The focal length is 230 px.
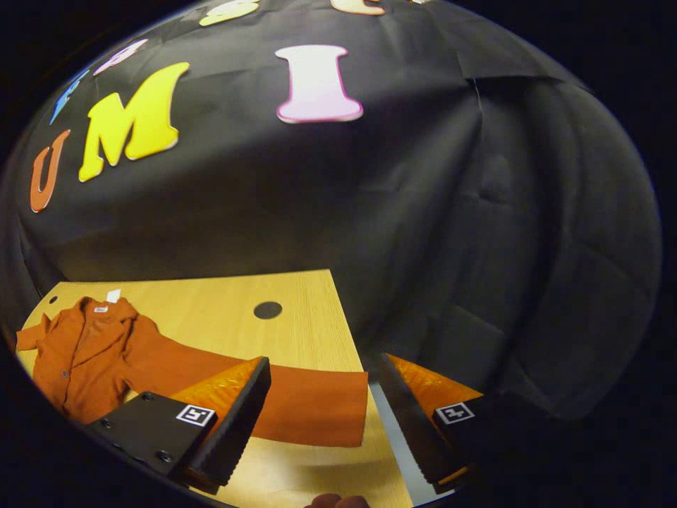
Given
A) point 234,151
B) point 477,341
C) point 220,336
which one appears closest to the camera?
point 220,336

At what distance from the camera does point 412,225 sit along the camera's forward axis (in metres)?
0.58

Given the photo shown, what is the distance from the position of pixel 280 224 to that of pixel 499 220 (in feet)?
1.90

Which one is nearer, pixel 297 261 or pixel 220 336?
pixel 220 336

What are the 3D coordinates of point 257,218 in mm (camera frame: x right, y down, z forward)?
(-185, -94, 493)

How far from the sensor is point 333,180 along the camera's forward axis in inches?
19.42

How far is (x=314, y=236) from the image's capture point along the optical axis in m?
0.55

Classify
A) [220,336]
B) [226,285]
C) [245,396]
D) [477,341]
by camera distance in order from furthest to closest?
[477,341]
[226,285]
[220,336]
[245,396]

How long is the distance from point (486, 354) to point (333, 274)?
58.5cm

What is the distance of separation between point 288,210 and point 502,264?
1.929 feet

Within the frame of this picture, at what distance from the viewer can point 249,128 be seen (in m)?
0.39

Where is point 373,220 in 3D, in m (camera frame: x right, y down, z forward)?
(0.088, -0.095, 0.560)

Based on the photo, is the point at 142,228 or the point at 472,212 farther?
the point at 472,212

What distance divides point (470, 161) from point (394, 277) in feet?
1.47

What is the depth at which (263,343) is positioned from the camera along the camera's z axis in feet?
1.10

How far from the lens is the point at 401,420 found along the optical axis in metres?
0.08

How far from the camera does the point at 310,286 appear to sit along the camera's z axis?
0.52 metres

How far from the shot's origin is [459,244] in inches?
24.28

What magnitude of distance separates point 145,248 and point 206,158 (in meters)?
0.32

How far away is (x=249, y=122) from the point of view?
38.5cm

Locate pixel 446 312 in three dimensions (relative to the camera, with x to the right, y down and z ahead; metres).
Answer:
(0.385, 0.231, 0.713)

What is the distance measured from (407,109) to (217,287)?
27.18 inches

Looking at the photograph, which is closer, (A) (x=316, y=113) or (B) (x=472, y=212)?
(A) (x=316, y=113)
